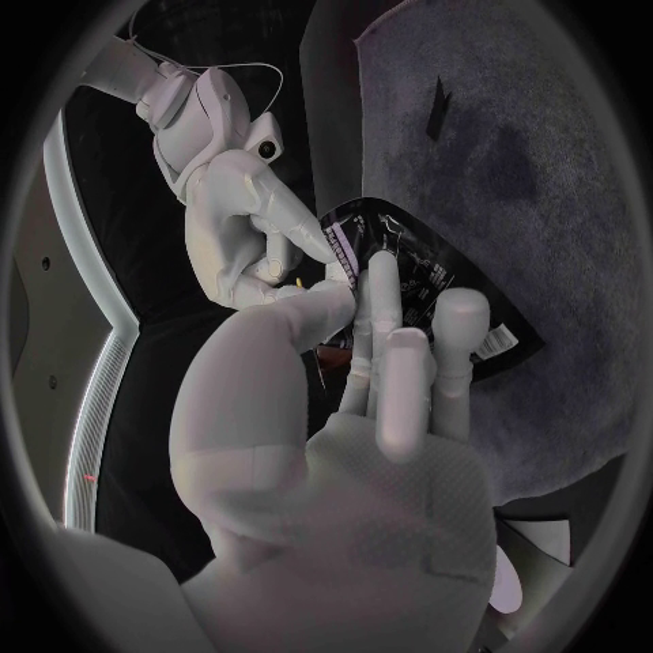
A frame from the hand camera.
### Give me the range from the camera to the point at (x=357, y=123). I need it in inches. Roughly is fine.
7 in

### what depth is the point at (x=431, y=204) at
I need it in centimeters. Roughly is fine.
12 cm

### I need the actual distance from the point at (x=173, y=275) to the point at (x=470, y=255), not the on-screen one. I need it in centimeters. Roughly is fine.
139 cm

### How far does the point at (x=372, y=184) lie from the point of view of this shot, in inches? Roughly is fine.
8 in

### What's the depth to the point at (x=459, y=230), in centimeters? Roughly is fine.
10 cm

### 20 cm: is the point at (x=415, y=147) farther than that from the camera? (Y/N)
N

